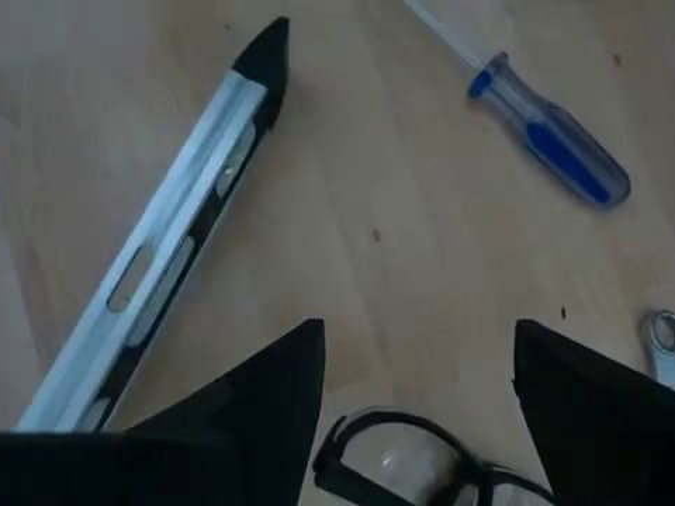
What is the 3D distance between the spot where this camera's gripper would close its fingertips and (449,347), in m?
0.104

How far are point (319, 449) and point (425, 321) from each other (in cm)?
7.1

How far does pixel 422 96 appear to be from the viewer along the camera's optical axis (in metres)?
0.225

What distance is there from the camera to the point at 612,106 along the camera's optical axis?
237 millimetres

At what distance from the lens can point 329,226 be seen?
20.8cm

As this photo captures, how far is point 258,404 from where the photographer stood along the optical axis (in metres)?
0.066

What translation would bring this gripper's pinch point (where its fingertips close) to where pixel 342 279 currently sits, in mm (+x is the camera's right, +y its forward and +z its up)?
(-17, 97, 8)

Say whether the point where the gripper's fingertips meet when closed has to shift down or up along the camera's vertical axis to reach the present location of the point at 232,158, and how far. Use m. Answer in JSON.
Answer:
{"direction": "up", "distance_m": 0.056}

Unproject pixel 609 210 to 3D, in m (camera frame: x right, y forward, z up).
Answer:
(0.141, 0.226, 0.022)

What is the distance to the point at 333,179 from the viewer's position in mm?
212

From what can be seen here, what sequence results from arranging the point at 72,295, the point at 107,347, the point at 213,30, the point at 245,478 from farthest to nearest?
the point at 213,30
the point at 72,295
the point at 107,347
the point at 245,478

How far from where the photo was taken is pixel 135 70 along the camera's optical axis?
0.211 meters

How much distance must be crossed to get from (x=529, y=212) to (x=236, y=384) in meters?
0.189

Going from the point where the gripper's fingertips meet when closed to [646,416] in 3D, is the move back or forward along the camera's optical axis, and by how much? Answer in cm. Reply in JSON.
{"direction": "back", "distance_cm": 5.1}

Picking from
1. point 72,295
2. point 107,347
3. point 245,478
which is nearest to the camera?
point 245,478

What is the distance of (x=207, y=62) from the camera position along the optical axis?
21.6cm

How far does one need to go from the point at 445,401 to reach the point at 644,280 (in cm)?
12.3

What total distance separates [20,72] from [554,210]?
0.251 metres

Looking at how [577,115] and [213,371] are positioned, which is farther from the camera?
[577,115]

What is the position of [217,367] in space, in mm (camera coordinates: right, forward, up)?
(-49, 192, -47)

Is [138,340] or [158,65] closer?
[138,340]

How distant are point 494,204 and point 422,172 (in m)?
0.039

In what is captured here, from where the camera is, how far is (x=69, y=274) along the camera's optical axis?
19.3 cm

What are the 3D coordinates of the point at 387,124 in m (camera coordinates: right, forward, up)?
(0.024, 0.220, 0.062)

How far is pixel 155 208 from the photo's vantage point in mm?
164

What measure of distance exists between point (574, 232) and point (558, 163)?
1.40 inches

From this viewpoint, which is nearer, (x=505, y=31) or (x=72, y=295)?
(x=72, y=295)
